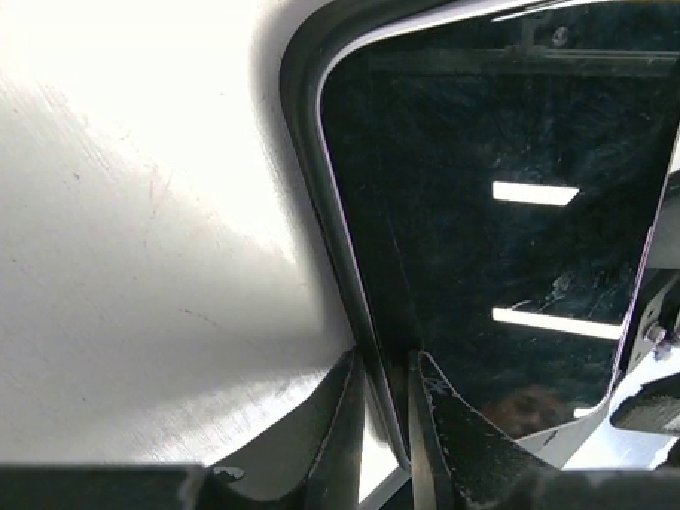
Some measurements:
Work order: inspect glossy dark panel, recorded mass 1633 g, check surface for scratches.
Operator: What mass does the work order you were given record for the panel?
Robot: 1633 g
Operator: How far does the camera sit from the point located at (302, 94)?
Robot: 9.8 cm, roughly.
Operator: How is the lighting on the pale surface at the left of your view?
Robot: Bright and overexposed towards the top
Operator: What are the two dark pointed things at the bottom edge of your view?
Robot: My gripper's fingers
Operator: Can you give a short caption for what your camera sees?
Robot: Gripper fingers at the edge of a glossy dark panel
